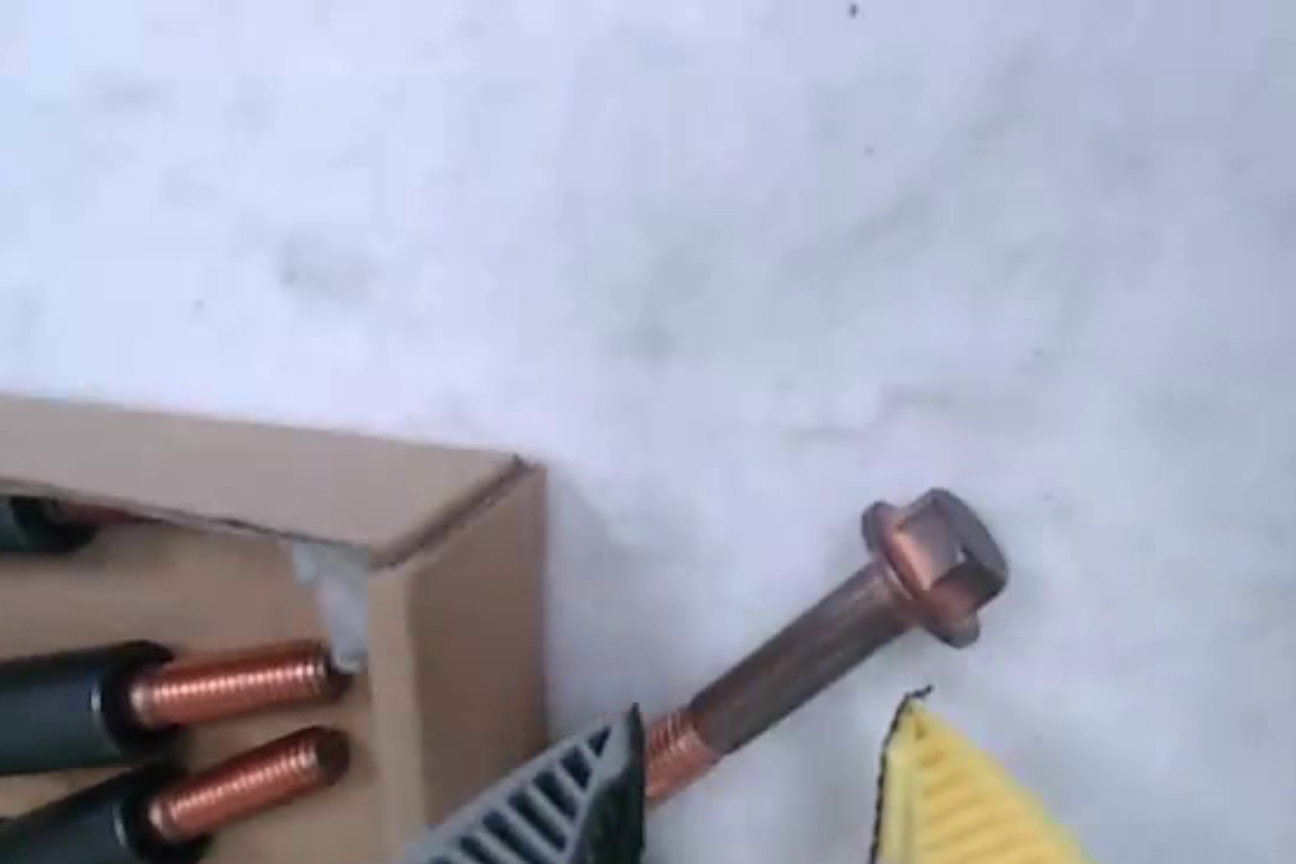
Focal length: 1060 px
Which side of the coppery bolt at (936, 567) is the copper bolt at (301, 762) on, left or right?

left

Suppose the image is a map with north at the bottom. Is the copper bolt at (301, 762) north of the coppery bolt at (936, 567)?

yes

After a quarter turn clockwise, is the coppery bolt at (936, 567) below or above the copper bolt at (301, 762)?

below

